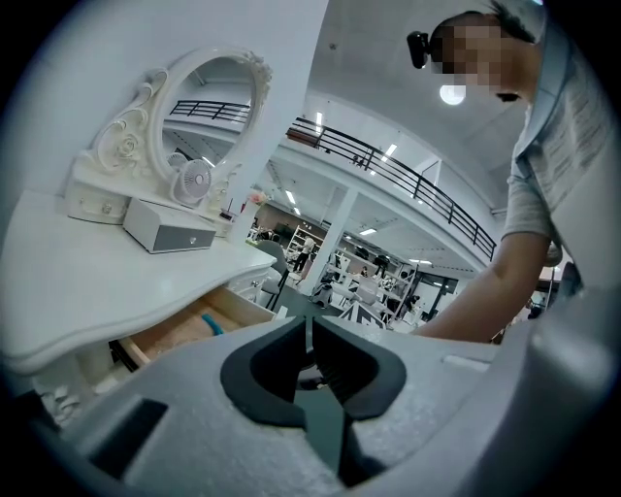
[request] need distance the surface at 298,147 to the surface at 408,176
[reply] Close to 2.73m.
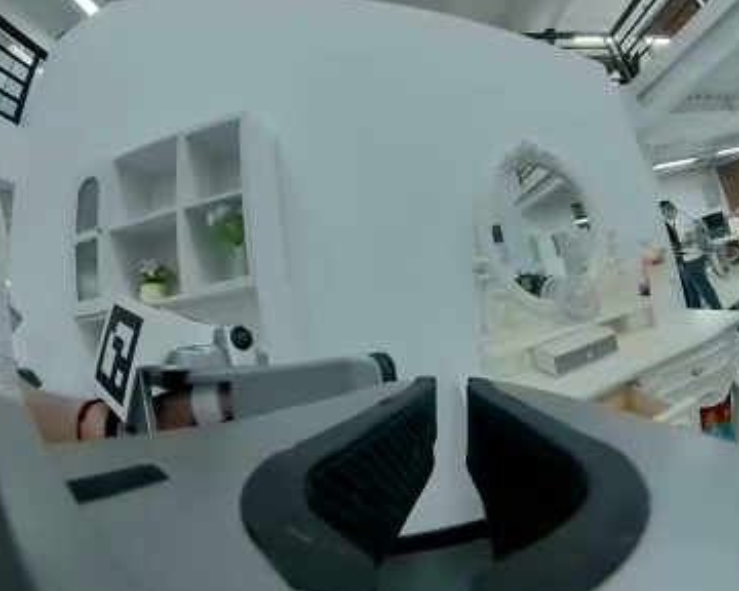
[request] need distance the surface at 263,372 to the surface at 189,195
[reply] Close to 1.19m.
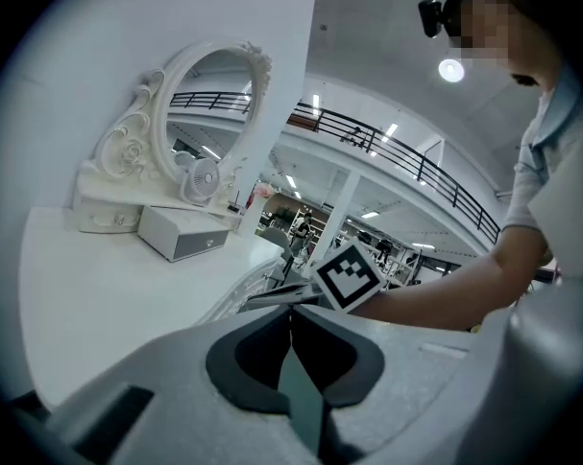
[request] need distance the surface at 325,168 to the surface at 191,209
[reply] Close to 3.38m.
